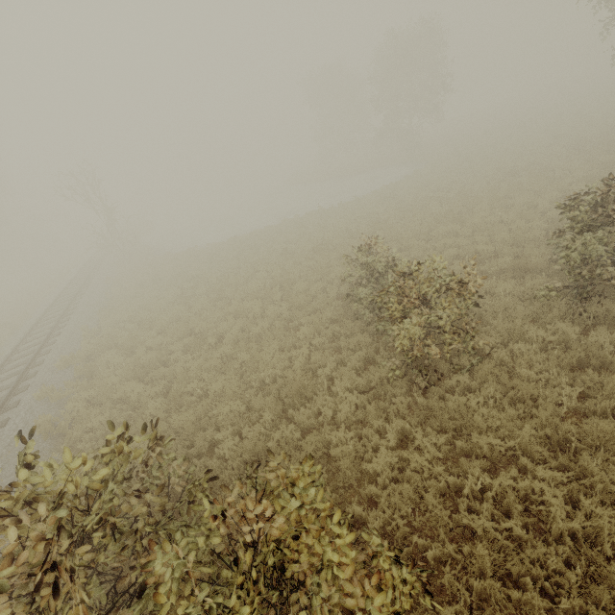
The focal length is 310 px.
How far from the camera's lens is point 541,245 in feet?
32.1

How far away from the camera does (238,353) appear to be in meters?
9.28

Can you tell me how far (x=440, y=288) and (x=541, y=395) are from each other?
263cm

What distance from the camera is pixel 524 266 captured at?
30.3 ft

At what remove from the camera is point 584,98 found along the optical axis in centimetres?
3173

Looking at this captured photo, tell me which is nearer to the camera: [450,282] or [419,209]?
[450,282]

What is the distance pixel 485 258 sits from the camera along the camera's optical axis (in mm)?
10680

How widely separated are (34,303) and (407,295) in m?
28.7

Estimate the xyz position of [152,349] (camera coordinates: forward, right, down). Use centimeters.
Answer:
(1248, -630, 170)

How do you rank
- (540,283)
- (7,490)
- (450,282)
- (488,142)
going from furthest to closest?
1. (488,142)
2. (540,283)
3. (450,282)
4. (7,490)

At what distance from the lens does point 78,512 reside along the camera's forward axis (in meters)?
3.55

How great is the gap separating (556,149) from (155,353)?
83.2 feet

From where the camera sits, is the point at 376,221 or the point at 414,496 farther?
the point at 376,221

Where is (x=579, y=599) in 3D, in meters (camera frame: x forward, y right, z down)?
(3.56, 3.15, 3.38)

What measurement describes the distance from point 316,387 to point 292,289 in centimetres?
581

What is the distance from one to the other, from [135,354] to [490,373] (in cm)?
1257

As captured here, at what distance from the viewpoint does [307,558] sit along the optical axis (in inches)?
122

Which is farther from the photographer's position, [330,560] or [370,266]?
[370,266]

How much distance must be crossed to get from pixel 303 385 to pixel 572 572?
5178mm

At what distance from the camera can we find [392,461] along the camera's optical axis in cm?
544

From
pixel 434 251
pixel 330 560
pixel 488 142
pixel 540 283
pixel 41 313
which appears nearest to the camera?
pixel 330 560
